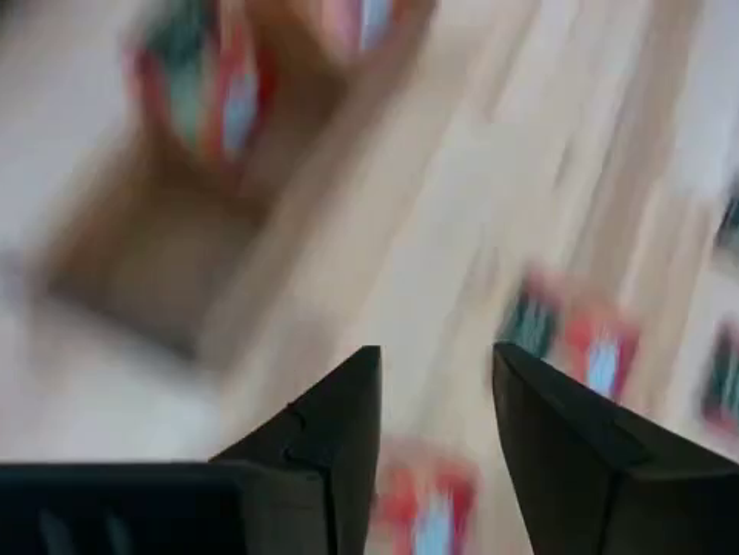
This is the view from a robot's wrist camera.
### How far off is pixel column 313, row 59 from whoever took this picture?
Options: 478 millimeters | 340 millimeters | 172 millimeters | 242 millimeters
242 millimeters

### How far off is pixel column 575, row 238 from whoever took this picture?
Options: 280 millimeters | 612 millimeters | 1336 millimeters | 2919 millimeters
280 millimeters

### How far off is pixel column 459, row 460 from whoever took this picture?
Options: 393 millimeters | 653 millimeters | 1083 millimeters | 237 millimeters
237 millimeters

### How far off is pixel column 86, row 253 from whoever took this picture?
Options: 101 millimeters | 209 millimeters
209 millimeters

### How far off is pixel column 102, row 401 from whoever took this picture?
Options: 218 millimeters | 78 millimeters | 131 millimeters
218 millimeters

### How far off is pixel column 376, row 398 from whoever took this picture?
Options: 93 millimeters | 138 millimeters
93 millimeters

